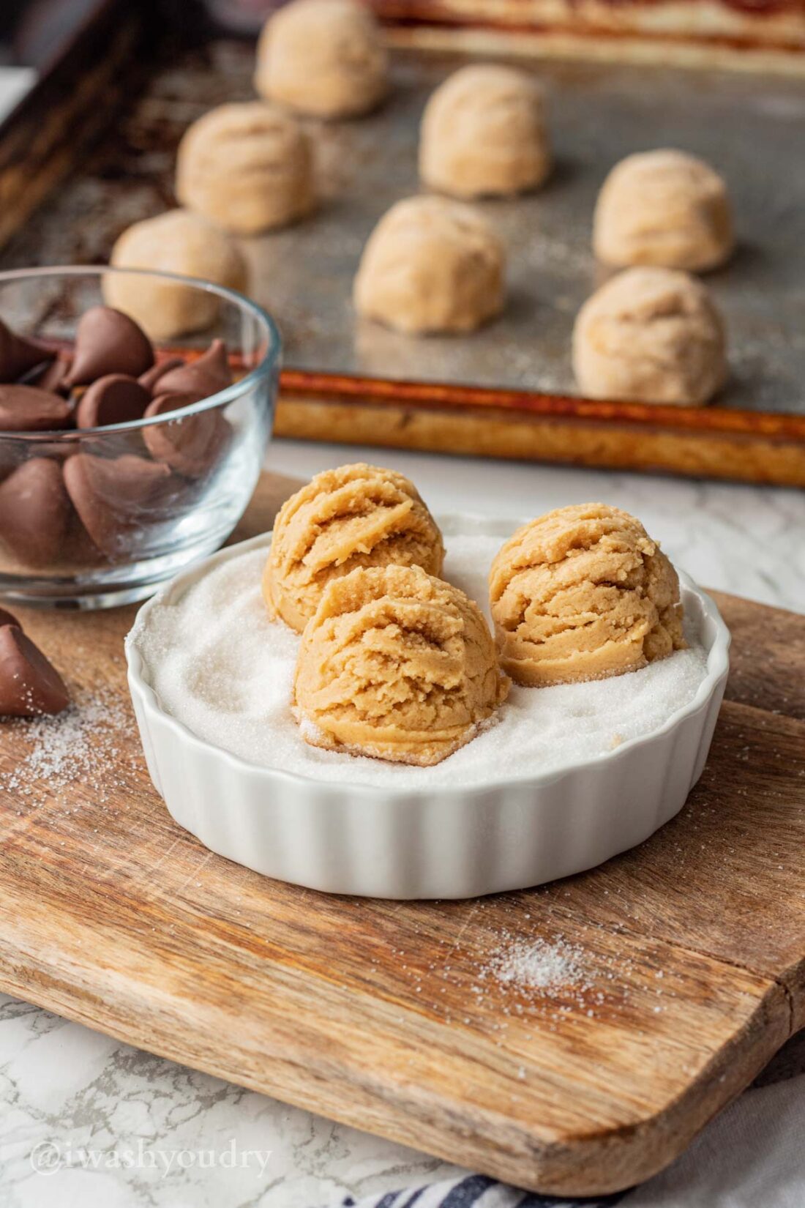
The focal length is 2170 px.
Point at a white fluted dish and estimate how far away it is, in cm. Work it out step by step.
Position in the image: (436, 817)
Opposite edges: (165, 797), (697, 778)
Apparent size = √((697 − 165)² + (797 − 778)²) = 532 px
Actual size ≈ 9.8 cm
Depth = focal length × actual size / apparent size = 2170 × 9.8 / 532 = 40.0 cm
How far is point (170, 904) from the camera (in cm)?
40.3
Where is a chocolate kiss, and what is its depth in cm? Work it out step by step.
Position in the image: (117, 496)
Opposite edges: (64, 474), (167, 518)
Apparent size = √((167 − 64)² + (518 − 474)²) = 112 px
Actual size ≈ 2.5 cm
Depth = focal length × actual size / apparent size = 2170 × 2.5 / 112 = 48.4 cm
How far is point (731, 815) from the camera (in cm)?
42.3
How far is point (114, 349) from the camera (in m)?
0.509
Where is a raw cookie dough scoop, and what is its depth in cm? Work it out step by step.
Position in the image: (395, 668)
Opposite edges: (296, 673), (496, 661)
Apparent size = √((496 − 296)² + (673 − 661)²) = 200 px
Actual size ≈ 3.7 cm
Depth = focal length × actual size / apparent size = 2170 × 3.7 / 200 = 40.1 cm
